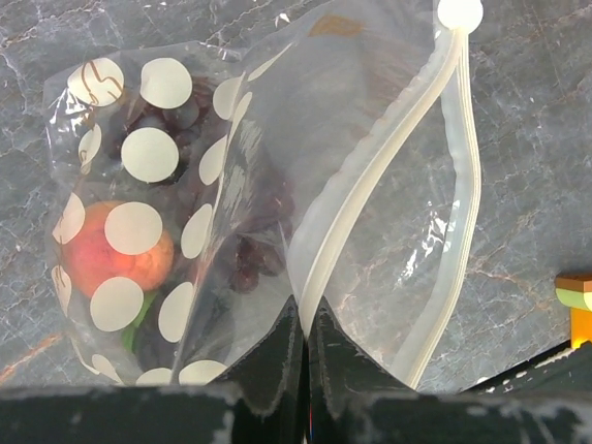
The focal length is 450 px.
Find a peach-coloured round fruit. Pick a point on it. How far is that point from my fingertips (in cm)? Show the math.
Where the fingertips would meet: pixel (307, 305), depth ≈ 14.9 cm
Peach-coloured round fruit: pixel (94, 262), depth ≈ 28.5 cm
Ahead = object depth - fingertip depth = 28.5 - 14.9 = 13.6 cm
Right of the fingertips ≈ -13.8 cm
Down from the fingertips ≈ -1.0 cm
Distance = √(ahead² + right² + down²) = √(13.6² + (-13.8)² + (-1.0)²) = 19.4 cm
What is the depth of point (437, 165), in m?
0.364
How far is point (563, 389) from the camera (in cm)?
40.8
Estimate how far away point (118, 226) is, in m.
0.284
